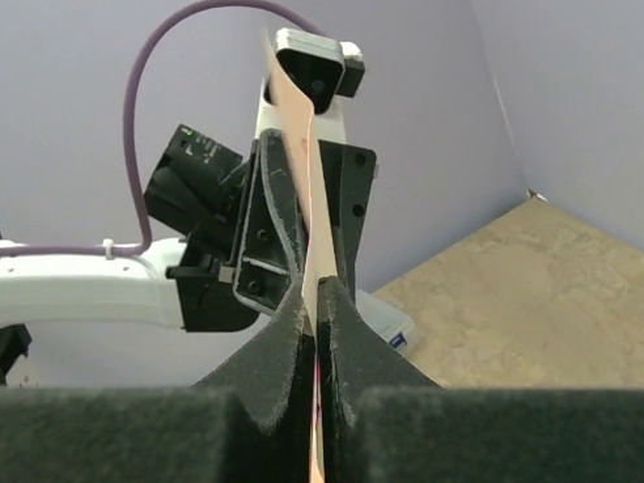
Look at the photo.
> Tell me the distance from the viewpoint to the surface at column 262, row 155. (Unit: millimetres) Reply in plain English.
The surface at column 262, row 155 sits 327 mm from the camera.
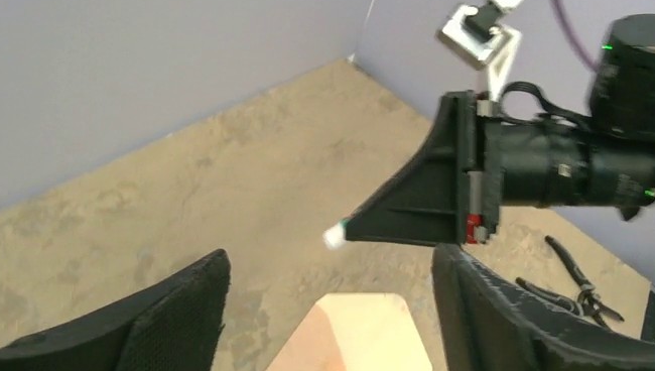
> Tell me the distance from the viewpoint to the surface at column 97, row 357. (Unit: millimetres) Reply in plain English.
The surface at column 97, row 357 sits 74 mm from the camera.
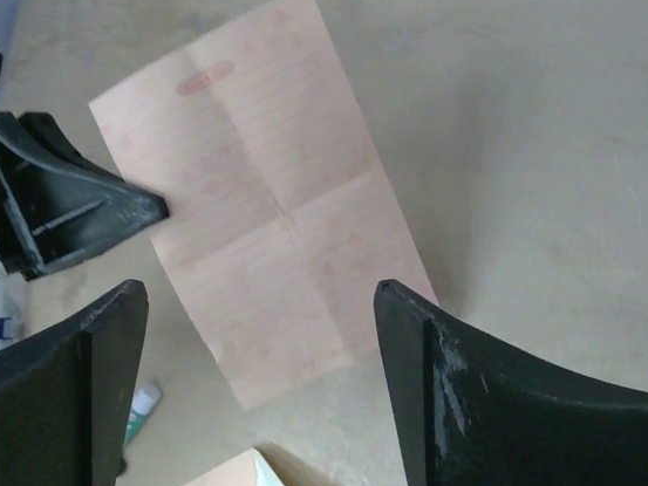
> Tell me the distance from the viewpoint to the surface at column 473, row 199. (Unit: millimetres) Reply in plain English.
The surface at column 473, row 199 sits 353 mm from the camera.
